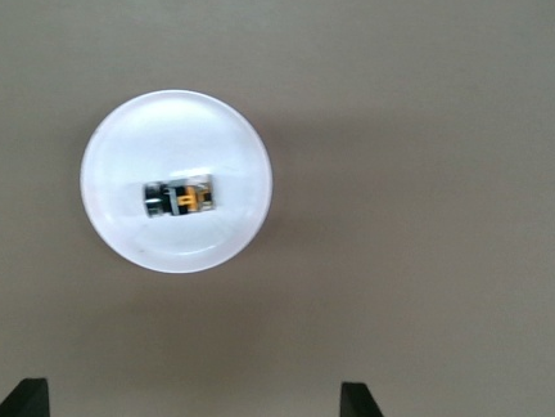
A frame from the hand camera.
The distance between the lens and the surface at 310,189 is 0.52 metres.
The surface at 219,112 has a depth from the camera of 0.48 metres.
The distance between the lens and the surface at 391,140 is 0.52 metres.
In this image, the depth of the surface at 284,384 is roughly 0.59 metres.
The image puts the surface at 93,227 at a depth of 0.50 metres.
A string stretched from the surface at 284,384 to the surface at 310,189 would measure 0.24 metres.
